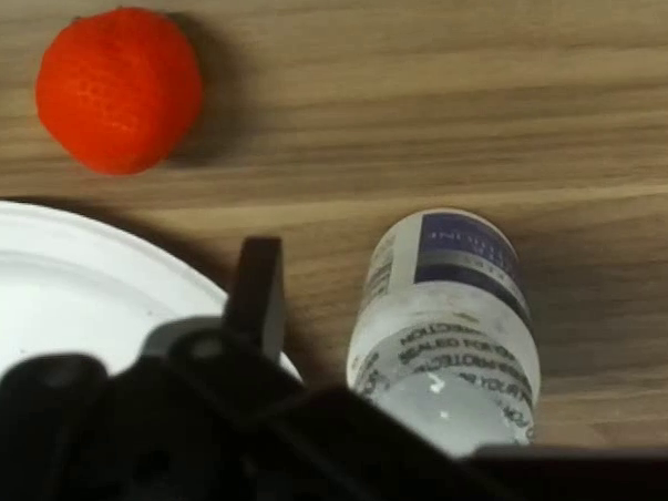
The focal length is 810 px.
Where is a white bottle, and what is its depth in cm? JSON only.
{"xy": [441, 363], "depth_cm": 17.1}
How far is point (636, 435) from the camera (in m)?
0.262
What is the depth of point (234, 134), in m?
0.253
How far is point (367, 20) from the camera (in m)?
0.239
